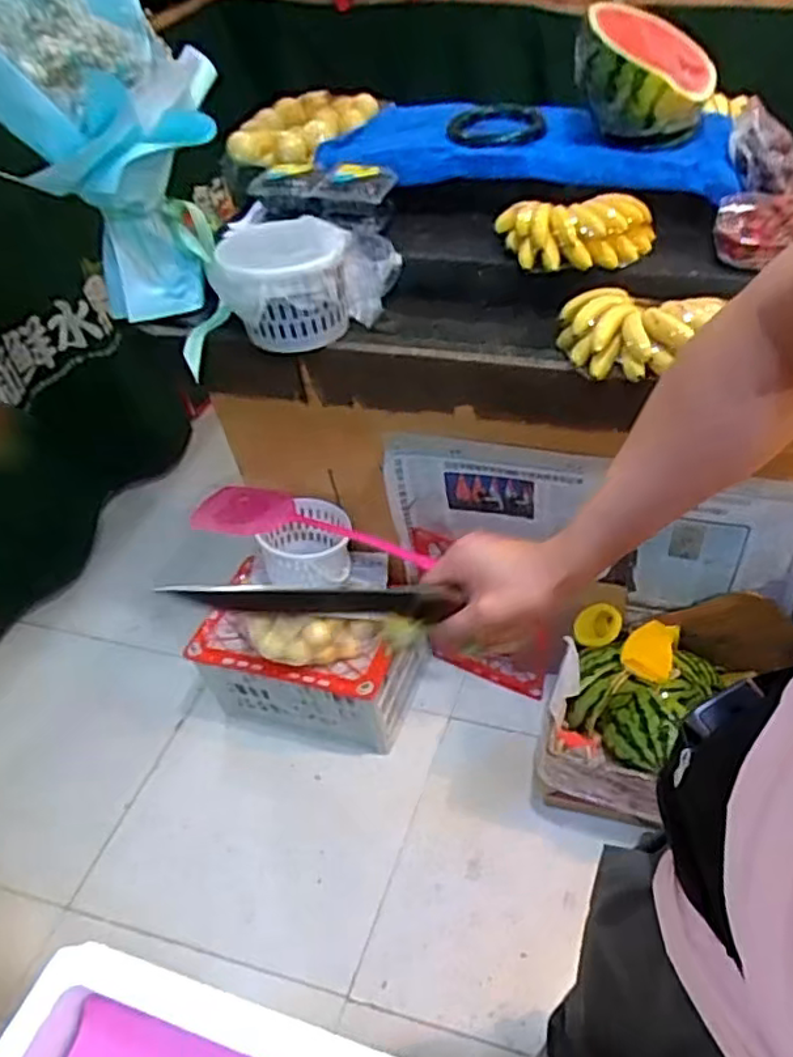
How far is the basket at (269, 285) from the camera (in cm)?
103.5
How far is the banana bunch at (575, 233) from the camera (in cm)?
101.4
